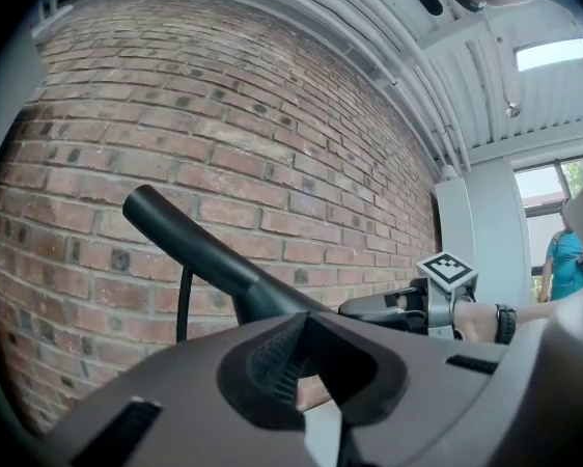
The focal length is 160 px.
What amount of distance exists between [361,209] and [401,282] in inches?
17.24

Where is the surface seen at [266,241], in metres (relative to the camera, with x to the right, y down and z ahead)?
(-0.054, 0.016, 0.330)

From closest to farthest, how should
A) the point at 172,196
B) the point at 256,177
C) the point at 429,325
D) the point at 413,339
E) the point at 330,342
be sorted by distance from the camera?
the point at 413,339
the point at 330,342
the point at 429,325
the point at 172,196
the point at 256,177

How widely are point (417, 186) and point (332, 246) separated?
99.9 cm

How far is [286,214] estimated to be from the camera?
0.362m

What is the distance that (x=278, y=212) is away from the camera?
35.3 centimetres

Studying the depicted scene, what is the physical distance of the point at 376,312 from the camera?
15.9cm

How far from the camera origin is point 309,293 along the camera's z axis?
36.6 cm

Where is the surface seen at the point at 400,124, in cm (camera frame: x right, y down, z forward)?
(89.8, -94.1, 98.7)

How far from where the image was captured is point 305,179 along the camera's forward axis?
402 millimetres

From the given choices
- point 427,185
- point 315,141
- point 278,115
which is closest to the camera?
point 278,115

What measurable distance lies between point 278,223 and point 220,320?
9.07 inches

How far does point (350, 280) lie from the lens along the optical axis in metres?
0.440

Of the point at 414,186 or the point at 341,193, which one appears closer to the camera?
the point at 341,193

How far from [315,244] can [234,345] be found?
0.341m

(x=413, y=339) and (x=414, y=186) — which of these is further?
(x=414, y=186)

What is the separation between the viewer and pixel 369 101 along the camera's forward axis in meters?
0.722

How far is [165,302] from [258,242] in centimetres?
20.8

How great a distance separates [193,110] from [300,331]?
1.464 feet

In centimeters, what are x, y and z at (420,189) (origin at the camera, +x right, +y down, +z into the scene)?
(96.1, -34.4, 93.6)

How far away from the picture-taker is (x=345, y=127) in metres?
0.533

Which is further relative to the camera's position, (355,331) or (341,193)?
(341,193)

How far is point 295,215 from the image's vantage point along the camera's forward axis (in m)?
0.376
